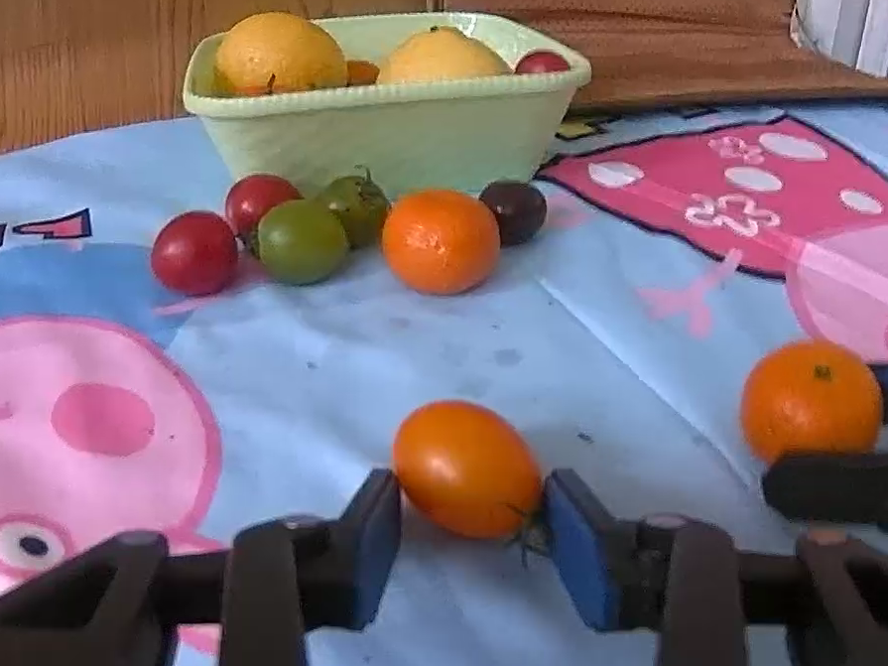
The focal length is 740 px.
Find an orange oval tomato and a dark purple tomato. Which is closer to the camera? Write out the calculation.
Orange oval tomato: pixel (468, 466), depth ≈ 14.5 cm
Dark purple tomato: pixel (513, 209), depth ≈ 26.9 cm
Comparison: 14.5 < 26.9
Answer: orange oval tomato
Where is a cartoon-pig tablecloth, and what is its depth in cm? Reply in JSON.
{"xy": [306, 348], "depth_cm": 22.1}
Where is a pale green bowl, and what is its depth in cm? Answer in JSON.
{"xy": [385, 130], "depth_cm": 27.8}
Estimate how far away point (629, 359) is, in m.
0.225
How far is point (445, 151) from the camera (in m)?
0.295
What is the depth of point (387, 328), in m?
0.232
